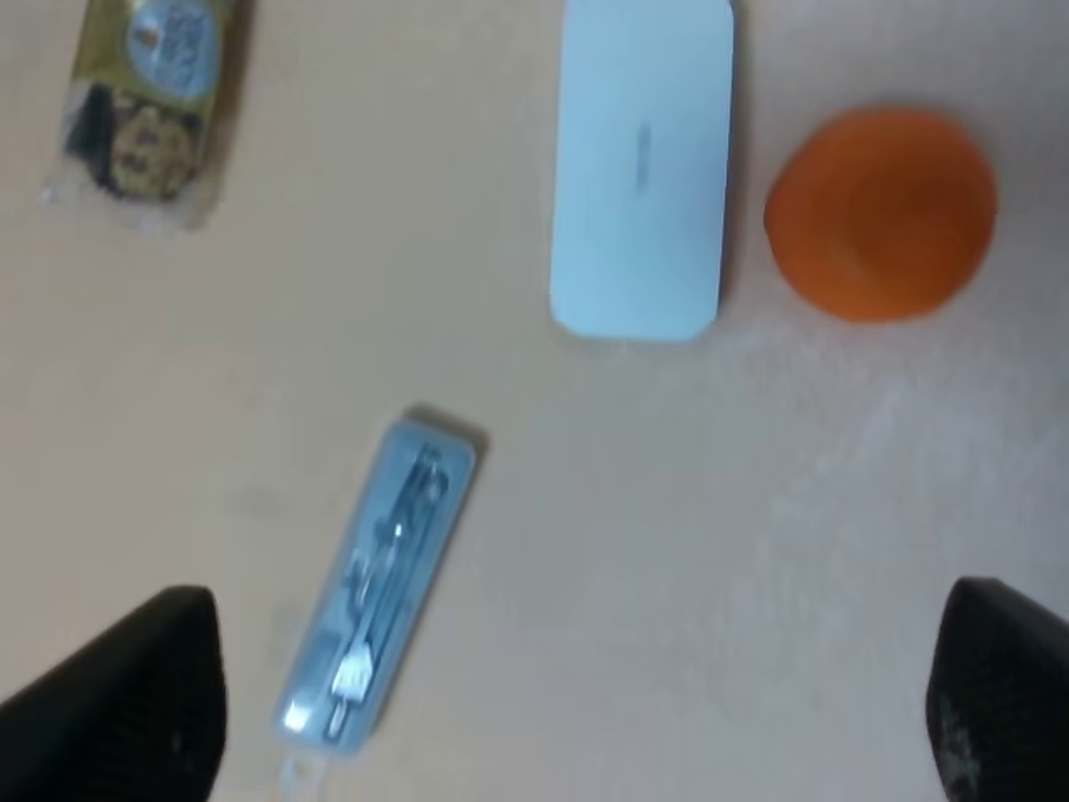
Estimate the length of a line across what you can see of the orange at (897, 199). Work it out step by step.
True span ~ 7.2 cm
Edges: (802, 295), (965, 132)
Span in pixels = sqrt((965 - 802)**2 + (295 - 132)**2) = 231 px
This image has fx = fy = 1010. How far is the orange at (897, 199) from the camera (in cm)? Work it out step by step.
Distance from the camera = focal length * true span / span in pixels = 1010 * 7.2 / 231 = 31.5 cm
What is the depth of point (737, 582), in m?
0.346
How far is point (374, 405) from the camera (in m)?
0.358
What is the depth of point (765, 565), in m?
0.346
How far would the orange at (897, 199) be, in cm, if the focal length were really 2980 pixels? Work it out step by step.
Distance from the camera = focal length * true span / span in pixels = 2980 * 7.2 / 231 = 92.9 cm
